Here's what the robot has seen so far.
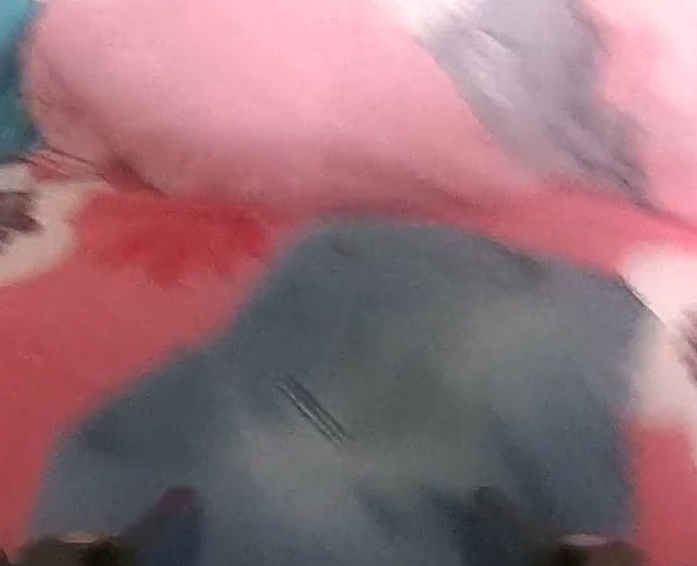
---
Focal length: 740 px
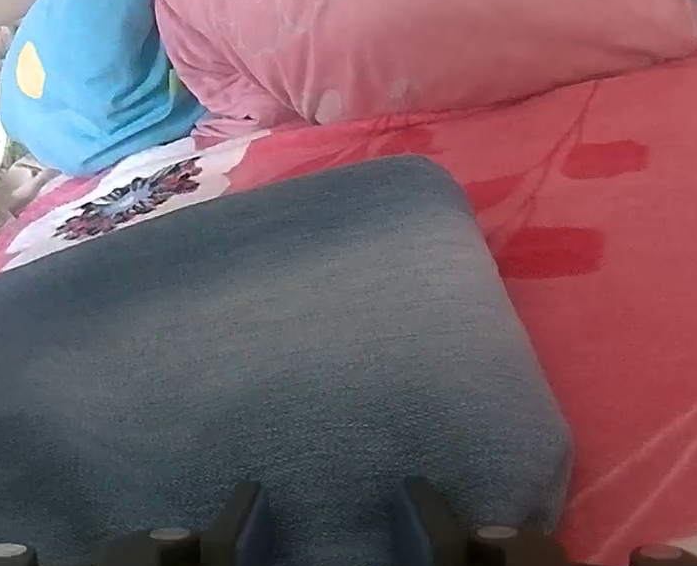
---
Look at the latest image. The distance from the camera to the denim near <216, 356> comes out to 19.3 cm.
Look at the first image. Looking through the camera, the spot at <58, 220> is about 57.3 cm away.
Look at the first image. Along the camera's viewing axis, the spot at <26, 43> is 55.2 cm out.
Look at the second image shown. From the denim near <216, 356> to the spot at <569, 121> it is 28.2 cm.
